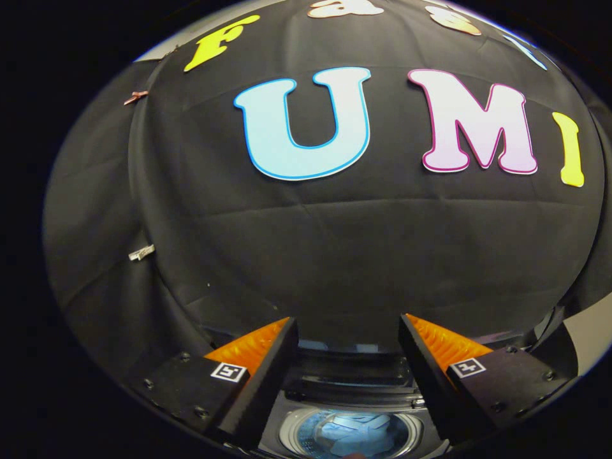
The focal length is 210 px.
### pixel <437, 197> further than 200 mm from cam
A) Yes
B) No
A) Yes

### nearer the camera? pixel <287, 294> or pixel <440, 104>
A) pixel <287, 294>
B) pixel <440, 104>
B) pixel <440, 104>

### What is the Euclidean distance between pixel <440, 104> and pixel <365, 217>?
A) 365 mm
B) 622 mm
A) 365 mm

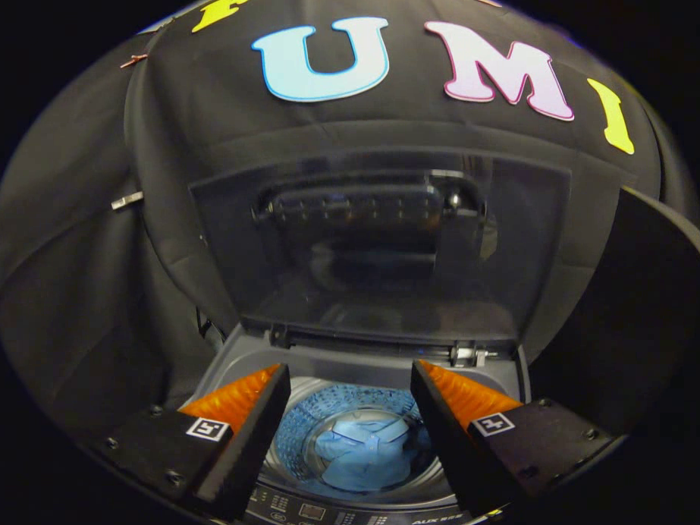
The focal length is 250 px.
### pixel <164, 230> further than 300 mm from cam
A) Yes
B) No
A) Yes

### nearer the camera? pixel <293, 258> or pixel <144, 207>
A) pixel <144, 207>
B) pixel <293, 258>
B) pixel <293, 258>

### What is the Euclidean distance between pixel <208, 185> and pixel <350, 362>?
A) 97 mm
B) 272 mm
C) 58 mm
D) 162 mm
B) 272 mm

